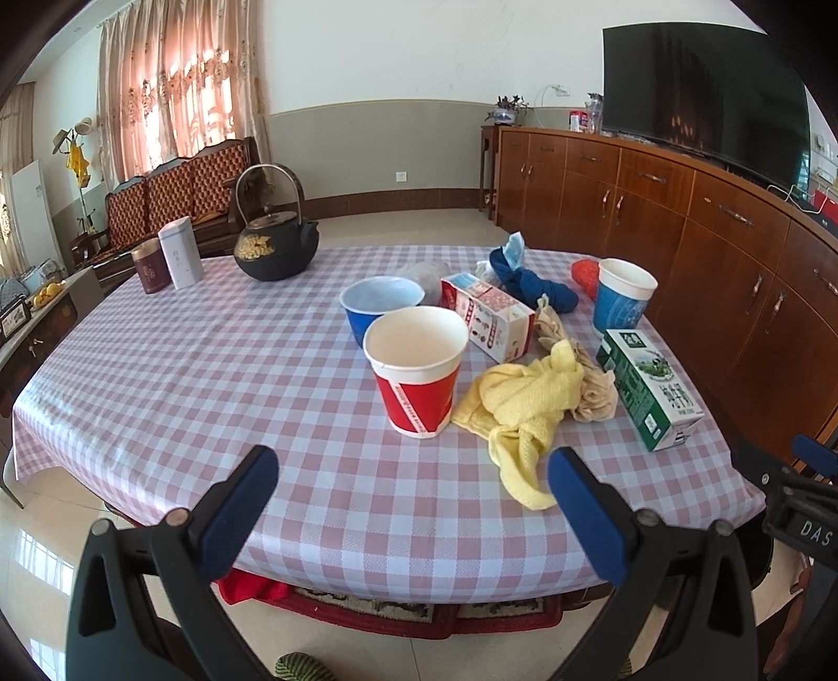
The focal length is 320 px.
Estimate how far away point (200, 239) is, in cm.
168.9
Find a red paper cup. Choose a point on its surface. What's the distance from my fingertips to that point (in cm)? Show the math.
Where the fingertips would meet: at (408, 440), depth ~ 13.1 cm
Red paper cup: at (414, 348), depth ~ 21.3 cm
Forward = object depth - fingertip depth = 21.3 - 13.1 = 8.2 cm
Right of the fingertips ~ 0.4 cm
Down from the fingertips ~ -4.0 cm
Straight-line distance = sqrt(forward**2 + right**2 + down**2) = sqrt(8.2**2 + 0.4**2 + (-4.0)**2) = 9.1 cm
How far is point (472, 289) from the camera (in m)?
0.330
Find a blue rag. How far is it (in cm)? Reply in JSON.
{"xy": [522, 282], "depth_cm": 34.1}
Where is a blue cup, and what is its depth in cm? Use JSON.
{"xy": [373, 296], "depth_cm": 36.2}
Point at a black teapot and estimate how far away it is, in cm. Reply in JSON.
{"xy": [277, 244], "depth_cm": 43.4}
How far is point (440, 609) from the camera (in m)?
0.384
